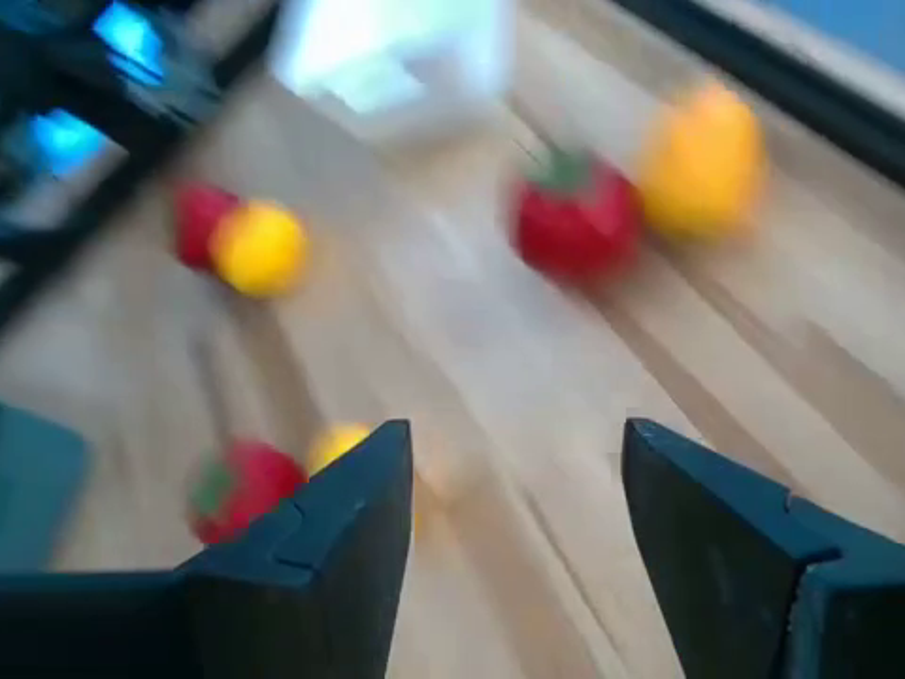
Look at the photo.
> Distance the end effector must still advance to draw level with the red fruit @ (575, 236)? [millimetres] Roughly is fine.
195 millimeters
> Euclidean distance, fingertips → the yellow fruit @ (261, 244)? [millimetres] Roughly is fine.
375 millimeters
> What's the left-right separation from the fingertips to the red fruit @ (575, 236)? [millimetres] Roughly is fine.
right 39 millimeters
